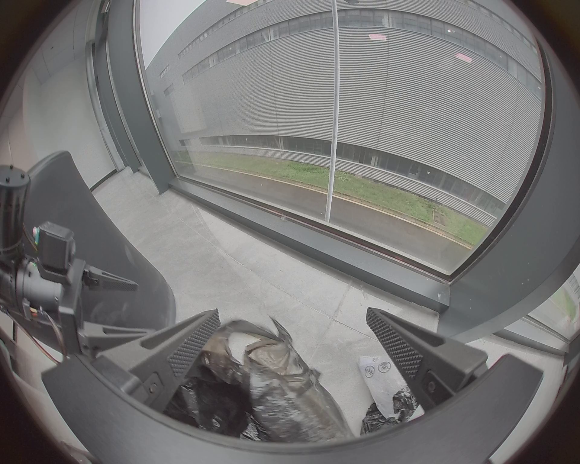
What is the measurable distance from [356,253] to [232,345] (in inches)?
14.79

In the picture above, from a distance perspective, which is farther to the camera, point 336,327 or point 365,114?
point 336,327

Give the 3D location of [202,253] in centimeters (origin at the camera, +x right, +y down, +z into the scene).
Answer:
(-29.5, 7.1, 48.4)

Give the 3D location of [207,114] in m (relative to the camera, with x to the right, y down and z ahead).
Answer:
(-0.280, -0.400, 0.414)

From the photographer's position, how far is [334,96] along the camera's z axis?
227 mm

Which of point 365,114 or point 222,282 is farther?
point 222,282

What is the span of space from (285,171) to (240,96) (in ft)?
0.788

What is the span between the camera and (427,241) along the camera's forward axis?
0.980ft

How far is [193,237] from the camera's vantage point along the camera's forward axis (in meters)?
0.542

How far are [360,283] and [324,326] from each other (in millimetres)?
146

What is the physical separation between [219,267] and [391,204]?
1.597 ft

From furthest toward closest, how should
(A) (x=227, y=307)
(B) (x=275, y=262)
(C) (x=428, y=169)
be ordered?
(B) (x=275, y=262), (A) (x=227, y=307), (C) (x=428, y=169)

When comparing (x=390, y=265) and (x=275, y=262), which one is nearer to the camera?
(x=390, y=265)

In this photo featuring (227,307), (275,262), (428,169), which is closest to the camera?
(428,169)

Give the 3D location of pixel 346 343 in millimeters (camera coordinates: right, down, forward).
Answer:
(122, 238, 286)

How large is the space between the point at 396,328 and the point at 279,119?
0.412 metres

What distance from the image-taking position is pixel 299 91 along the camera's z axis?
9.93 inches

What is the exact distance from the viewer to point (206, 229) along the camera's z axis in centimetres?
56.6

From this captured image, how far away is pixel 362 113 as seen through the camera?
8.85 inches

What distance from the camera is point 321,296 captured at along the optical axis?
36.8 cm

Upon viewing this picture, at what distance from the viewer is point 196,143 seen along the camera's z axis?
549 millimetres

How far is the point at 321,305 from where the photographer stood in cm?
35.2

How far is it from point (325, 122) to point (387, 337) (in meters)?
0.348
